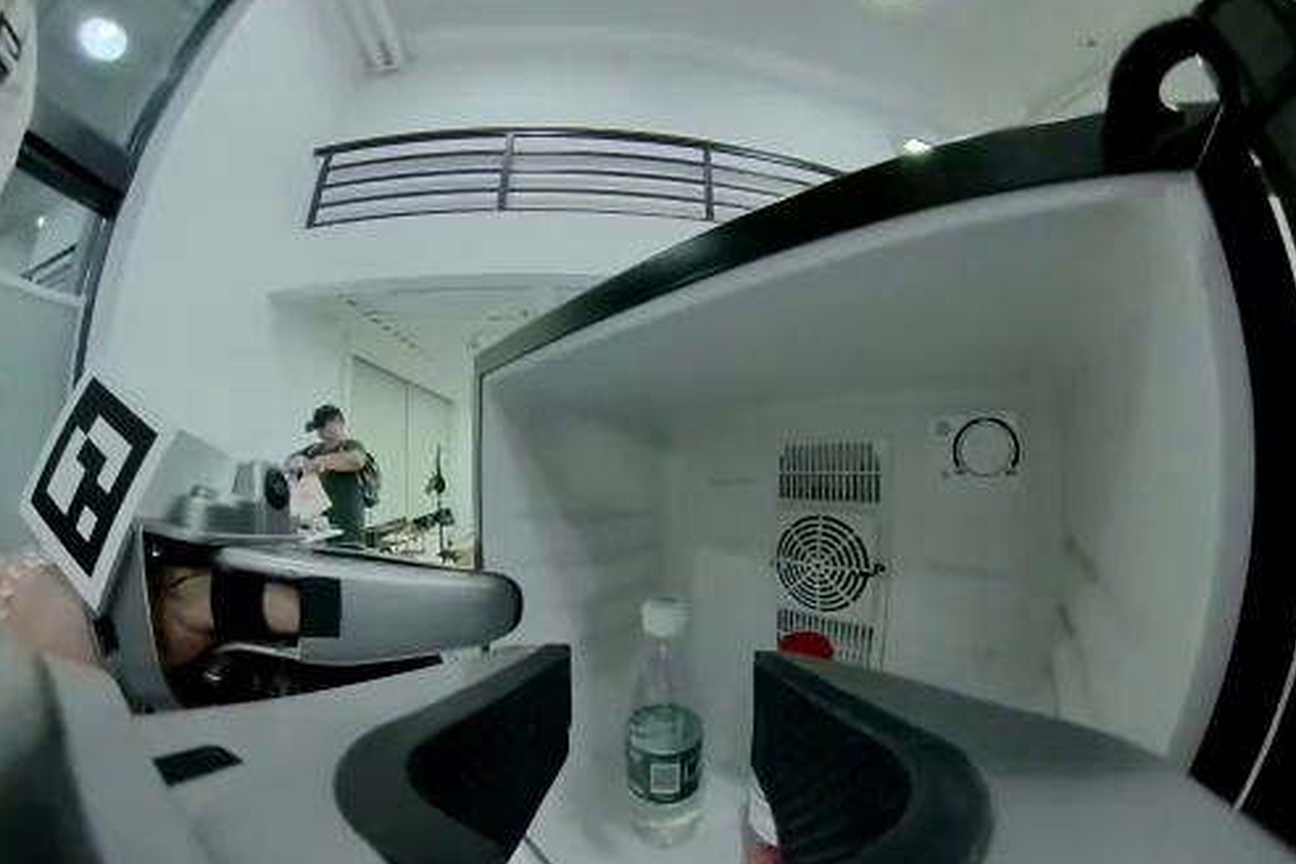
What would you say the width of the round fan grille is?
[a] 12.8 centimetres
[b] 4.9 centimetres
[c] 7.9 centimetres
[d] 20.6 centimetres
[c] 7.9 centimetres
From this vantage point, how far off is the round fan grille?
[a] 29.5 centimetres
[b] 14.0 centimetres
[a] 29.5 centimetres
